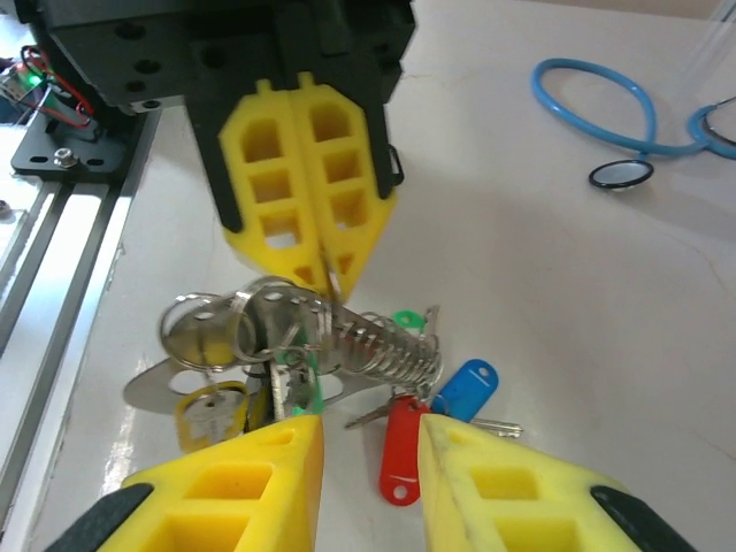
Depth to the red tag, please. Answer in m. Roughly 0.207m
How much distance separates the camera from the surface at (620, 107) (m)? Roughly 0.442m
